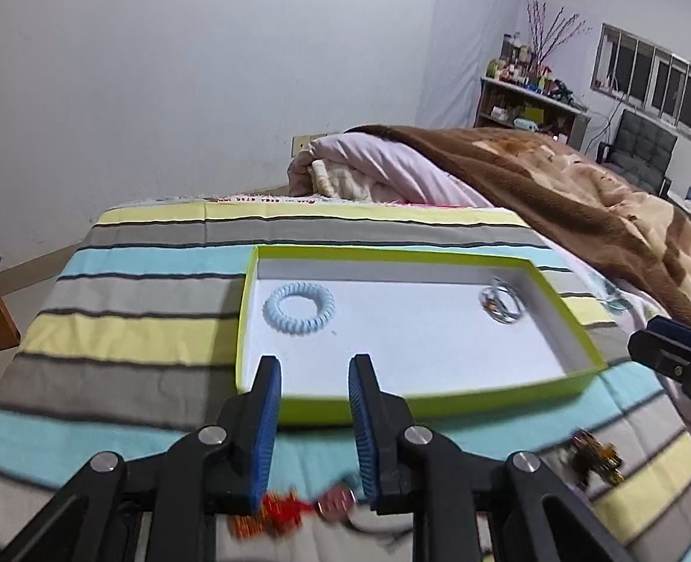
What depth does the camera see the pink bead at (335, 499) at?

16.5 cm

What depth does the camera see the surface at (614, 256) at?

54.1 cm

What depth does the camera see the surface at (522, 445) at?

20.8 cm

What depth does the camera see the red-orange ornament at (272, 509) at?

15.1 cm

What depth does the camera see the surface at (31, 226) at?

84.8 cm

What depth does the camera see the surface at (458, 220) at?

45.8 cm

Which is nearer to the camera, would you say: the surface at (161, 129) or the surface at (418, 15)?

The surface at (161, 129)

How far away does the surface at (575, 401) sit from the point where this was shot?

24.1 cm

